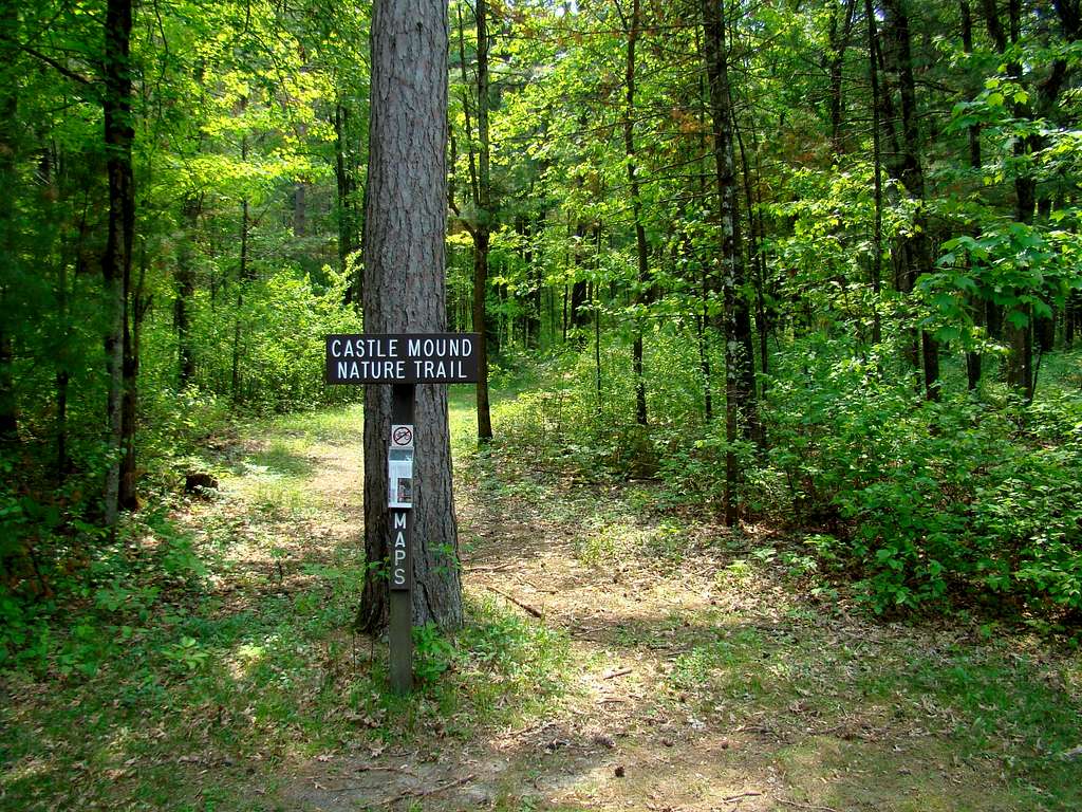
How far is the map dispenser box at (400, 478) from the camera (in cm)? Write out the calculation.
Edges: (400, 448), (400, 508)
Physical span ≈ 37.4 cm
Span in the image = 508 - 448 = 60 px
Focal length ≈ 670 px
Distance = focal length · physical span / span in the image = 670 · 37.4 / 60 = 417.6 cm
